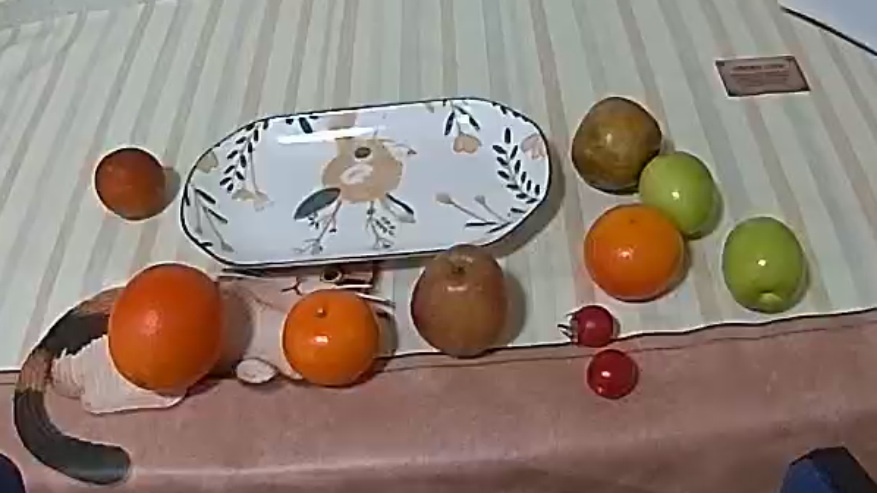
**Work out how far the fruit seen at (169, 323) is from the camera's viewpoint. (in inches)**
approx. 21.9in

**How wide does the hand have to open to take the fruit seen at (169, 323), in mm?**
approx. 77mm

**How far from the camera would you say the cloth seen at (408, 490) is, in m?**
approx. 0.533m

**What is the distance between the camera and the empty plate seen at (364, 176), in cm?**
approx. 69.3cm

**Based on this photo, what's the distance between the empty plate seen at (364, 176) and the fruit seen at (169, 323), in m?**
approx. 0.204m

